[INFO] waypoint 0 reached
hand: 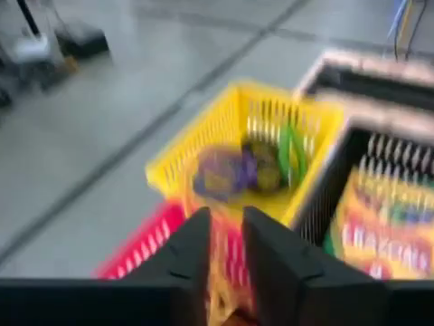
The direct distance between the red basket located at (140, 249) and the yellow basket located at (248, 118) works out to 18.7 cm.
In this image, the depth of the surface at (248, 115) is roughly 32.0 cm.
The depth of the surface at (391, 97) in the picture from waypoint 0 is 59.4 cm.
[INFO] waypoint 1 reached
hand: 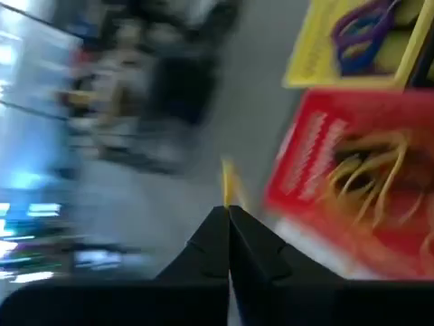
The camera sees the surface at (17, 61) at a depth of 295.9 cm.
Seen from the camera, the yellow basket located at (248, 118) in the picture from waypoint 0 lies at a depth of 32.2 cm.
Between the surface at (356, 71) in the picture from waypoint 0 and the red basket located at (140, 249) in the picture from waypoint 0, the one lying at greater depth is the surface at (356, 71) in the picture from waypoint 0.
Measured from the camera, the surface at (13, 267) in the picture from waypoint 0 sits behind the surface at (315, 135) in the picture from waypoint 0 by 54.0 cm.
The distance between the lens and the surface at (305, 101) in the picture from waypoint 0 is 29.2 cm.
